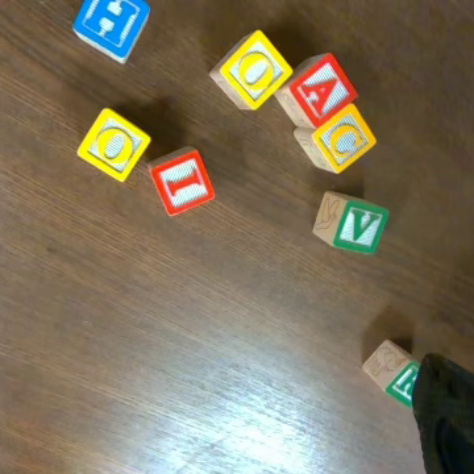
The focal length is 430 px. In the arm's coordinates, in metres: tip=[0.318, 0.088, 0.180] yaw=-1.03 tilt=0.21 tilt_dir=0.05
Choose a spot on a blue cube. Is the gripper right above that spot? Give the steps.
Blue cube: pixel (111, 25)
Where the gripper would land: (146, 211)
Gap right in the image ≈ -0.018 m
Gap up in the image ≈ 0.104 m
Image right, in the arm's axes = (cos(yaw), sin(yaw)) = (cos(-1.03), sin(-1.03)) = (0.515, -0.857)
Image up, in the arm's axes = (-sin(yaw), cos(yaw)) = (0.857, 0.515)
Move = gap right * image right + gap up * image up = -0.018 * (0.515, -0.857) + 0.104 * (0.857, 0.515) = (0.080, 0.069) m
Goal = tip + move = (0.318, 0.088) + (0.080, 0.069) = (0.398, 0.157) m
Distance to move = sqrt(0.080^2 + 0.069^2) = 0.106 m
Lined up (within 0.02 m)? 0.106 >= 0.02, so no
